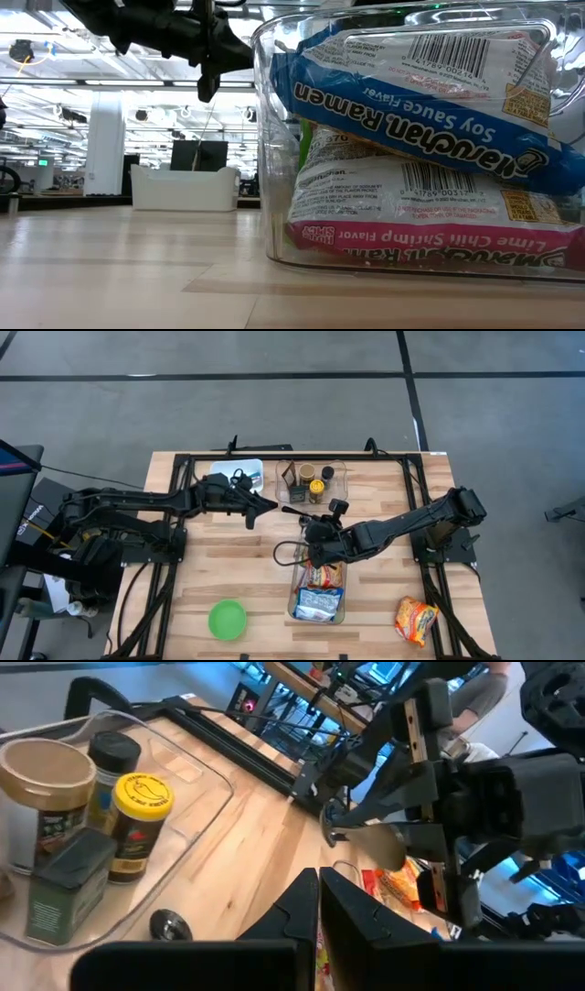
* **depth at point (199, 695):** 297.9 cm
* **point (42, 718) vs the yellow-lidded jar @ (137, 827) farther:** Point (42, 718)
* **point (312, 934) camera distance:** 6.1 cm
* **farther from viewpoint point (230, 822) vs point (79, 752):** Point (230, 822)
